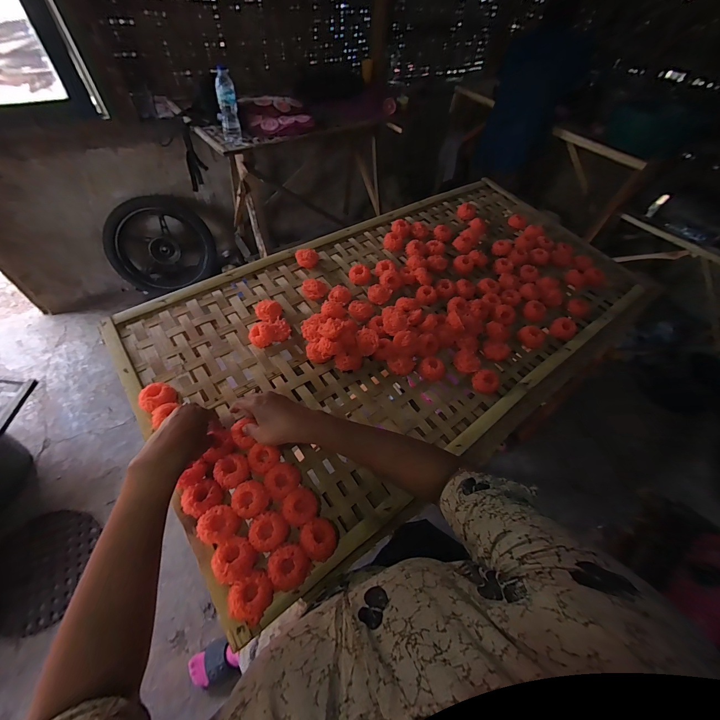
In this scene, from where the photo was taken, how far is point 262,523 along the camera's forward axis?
16.81 inches

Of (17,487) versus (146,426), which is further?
(17,487)

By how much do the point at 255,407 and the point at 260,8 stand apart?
217.9cm

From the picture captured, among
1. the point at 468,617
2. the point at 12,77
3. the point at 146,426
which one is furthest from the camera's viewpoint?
the point at 12,77

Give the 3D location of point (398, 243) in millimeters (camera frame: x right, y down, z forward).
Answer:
(101, -308, 818)

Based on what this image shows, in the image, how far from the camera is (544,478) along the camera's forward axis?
150.3 centimetres

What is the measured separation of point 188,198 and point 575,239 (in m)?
1.907

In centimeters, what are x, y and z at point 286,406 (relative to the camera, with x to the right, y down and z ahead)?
(-10.5, 6.6, 44.6)

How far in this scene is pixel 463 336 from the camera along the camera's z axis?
65.9cm

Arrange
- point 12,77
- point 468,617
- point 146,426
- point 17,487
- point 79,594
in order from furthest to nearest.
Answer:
point 12,77 → point 17,487 → point 146,426 → point 79,594 → point 468,617

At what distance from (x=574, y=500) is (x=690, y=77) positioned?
2.317 meters

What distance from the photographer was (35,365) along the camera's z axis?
5.398ft

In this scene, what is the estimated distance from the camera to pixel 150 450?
36.0cm

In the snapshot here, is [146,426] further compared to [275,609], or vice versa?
[146,426]

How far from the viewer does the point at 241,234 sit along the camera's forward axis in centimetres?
199.5

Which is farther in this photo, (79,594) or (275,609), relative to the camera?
(275,609)

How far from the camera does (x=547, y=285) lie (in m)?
0.759

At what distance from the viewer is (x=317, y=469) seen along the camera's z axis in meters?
0.499

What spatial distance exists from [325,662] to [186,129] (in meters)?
1.758

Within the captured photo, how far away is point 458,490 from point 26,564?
167.7cm

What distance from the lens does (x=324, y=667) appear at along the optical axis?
0.261 m

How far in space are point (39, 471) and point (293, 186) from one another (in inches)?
78.65

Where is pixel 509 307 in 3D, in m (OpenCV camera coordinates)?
(0.342, -0.119, 0.709)
